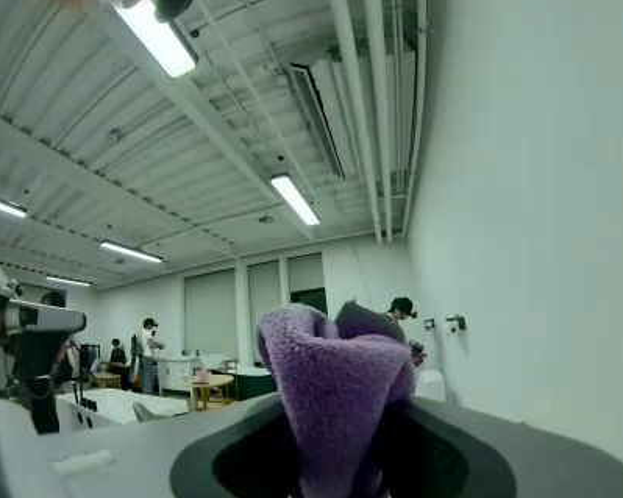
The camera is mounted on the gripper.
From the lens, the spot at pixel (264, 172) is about 2.7 metres away.
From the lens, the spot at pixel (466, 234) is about 1.2 metres away.
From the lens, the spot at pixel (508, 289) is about 0.8 metres away.
